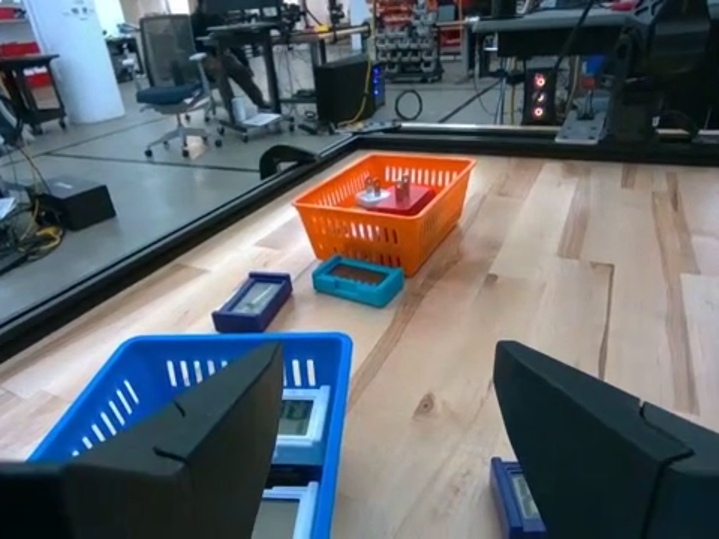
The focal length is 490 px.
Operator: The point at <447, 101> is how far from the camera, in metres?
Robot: 5.185 metres
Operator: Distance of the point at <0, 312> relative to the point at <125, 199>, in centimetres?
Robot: 140.4 centimetres
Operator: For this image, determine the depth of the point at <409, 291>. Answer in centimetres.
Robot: 37.1 centimetres
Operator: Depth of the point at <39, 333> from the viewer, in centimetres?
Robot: 34.5 centimetres
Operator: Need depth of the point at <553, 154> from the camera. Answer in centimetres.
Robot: 63.8 centimetres
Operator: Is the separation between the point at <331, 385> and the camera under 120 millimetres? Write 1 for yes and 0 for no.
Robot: 0
